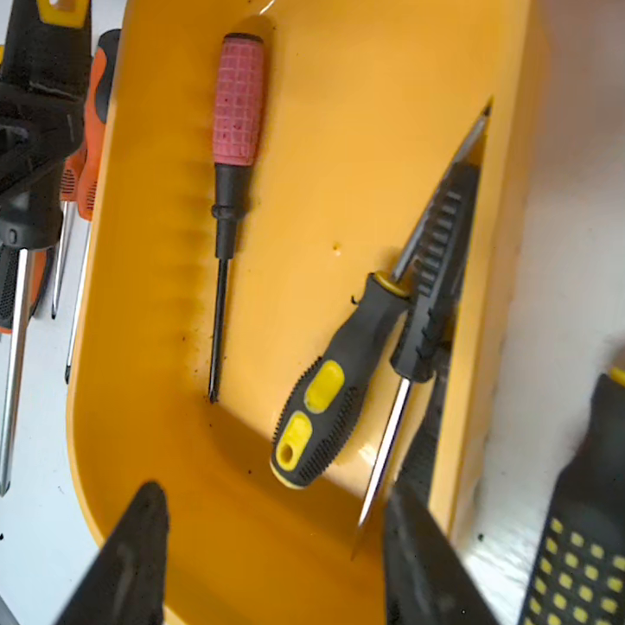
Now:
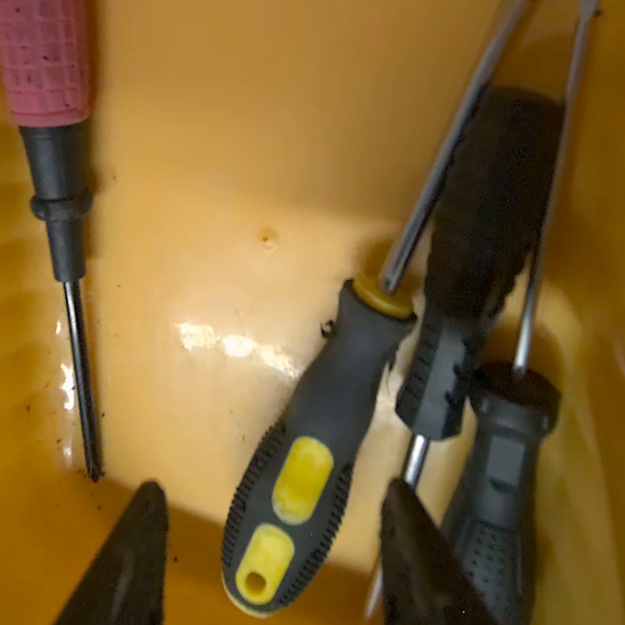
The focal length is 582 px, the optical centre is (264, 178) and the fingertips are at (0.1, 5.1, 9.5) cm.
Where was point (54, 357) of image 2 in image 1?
[205, 313]
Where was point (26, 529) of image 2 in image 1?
[164, 421]
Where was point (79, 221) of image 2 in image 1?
[235, 223]
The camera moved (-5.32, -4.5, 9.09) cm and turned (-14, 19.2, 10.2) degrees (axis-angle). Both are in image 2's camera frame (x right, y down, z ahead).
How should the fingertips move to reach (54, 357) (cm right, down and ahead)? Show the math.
Same point in image 1: (205, 313)
Lens distortion: small
Corrected for the turn = (205, 313) rotated by (14, -19.2, -10.2) degrees = (13, 200)
Disparity in y = 200 - 357 = -157 px
Pixels from centre = 200 - 178 = 22 px
Depth = (focal length × move down - pixels from centre × move ahead) / disparity = (582 × (-4.5) - 22 × 9.09) / (-157) = (-2619 - 199.98) / (-157) = -2818.98 / (-157) = 18.0 cm
Right of the camera ≈ -6.5 cm
Down from the camera ≈ 5.2 cm
Offset = (right, down, depth) - fingertips = (-6.5, 5.2, 18.0) - (0.1, 5.1, 9.5) = (-6.6, 0.1, 8.5) cm
Would the fingertips close on that exact spot? no
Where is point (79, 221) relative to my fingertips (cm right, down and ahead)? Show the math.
Same point in image 1: (235, 223)
Lens distortion: small
Corrected for the turn = (235, 223) rotated by (14, -19.2, -10.2) degrees = (23, 101)
Disparity in y = 101 - 221 = -120 px
Pixels from centre = 101 - 178 = -77 px
Depth = (focal length × move down - pixels from centre × move ahead) / disparity = (582 × (-4.5) - (-77) × 9.09) / (-120) = (-2619 - (-699.93)) / (-120) = -1919.07 / (-120) = 16.0 cm
Right of the camera = (x - centre x) × depth / focal length = (79 - 264) × 16.0 / 582 = -5.1 cm
Down from the camera = (y - centre y) × depth / focal length = (221 - 178) × 16.0 / 582 = 1.2 cm
Offset = (right, down, depth) - fingertips = (-5.1, 1.2, 16.0) - (0.1, 5.1, 9.5) = (-5.2, -3.9, 6.5) cm
Would the fingertips close on that exact spot? no
